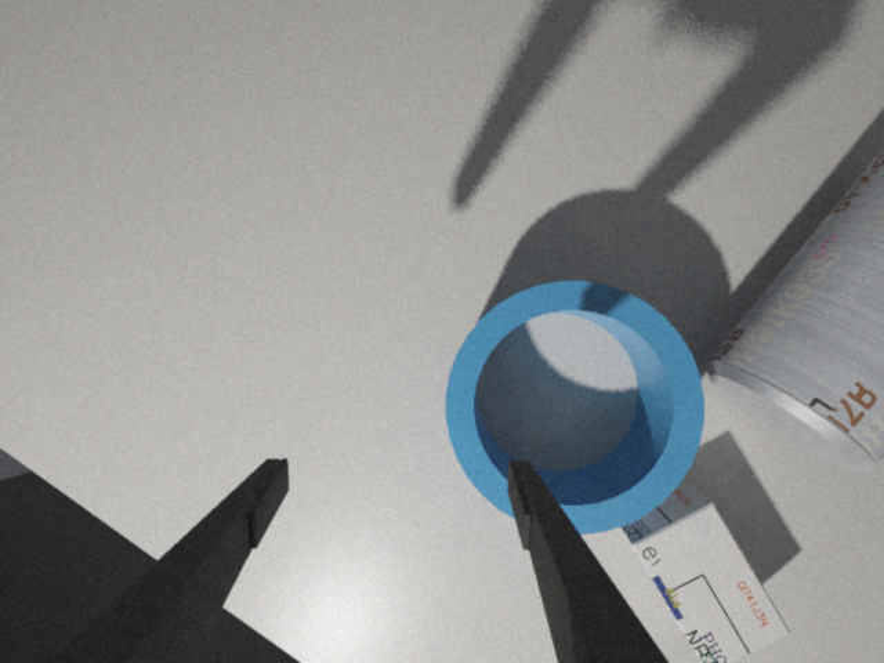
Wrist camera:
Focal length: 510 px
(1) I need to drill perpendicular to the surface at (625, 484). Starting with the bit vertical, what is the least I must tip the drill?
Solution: about 89 degrees
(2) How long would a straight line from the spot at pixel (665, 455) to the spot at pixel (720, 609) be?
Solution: about 7 cm
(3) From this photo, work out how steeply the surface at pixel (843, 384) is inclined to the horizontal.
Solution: about 13 degrees
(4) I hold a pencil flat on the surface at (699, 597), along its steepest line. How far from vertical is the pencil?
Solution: about 90 degrees
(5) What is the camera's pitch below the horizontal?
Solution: about 84 degrees
